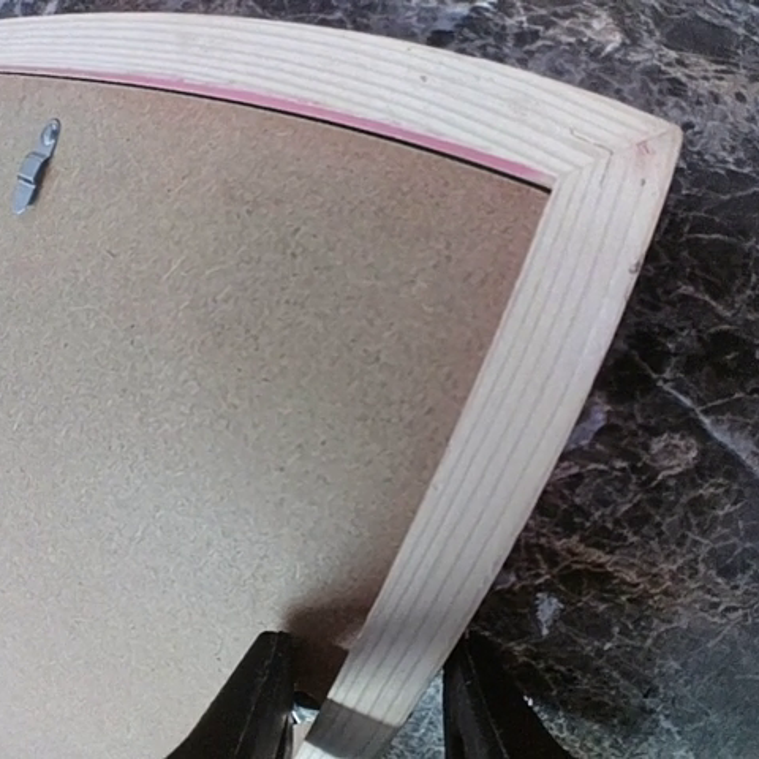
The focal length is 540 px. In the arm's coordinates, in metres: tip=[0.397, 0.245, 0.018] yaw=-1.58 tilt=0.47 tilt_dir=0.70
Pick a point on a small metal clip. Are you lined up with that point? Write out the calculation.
Small metal clip: pixel (32, 166)
Going straight down, the gripper lands at: (370, 655)
Gap right in the picture ≈ -0.086 m
Gap up in the picture ≈ 0.102 m
Picture right, in the arm's axes = (cos(yaw), sin(yaw)) = (cos(-1.58), sin(-1.58)) = (-0.009, -1.000)
Picture up, in the arm's axes = (-sin(yaw), cos(yaw)) = (1.000, -0.009)
Move = gap right × picture right + gap up × picture up = -0.086 × (-0.009, -1.000) + 0.102 × (1.000, -0.009) = (0.103, 0.085) m
Target = tip + move = (0.397, 0.245) + (0.103, 0.085) = (0.500, 0.330) m
Distance to move = √(0.103² + 0.085²) = 0.134 m
Lined up (within 0.02 m)? 0.134 ≥ 0.02, so no
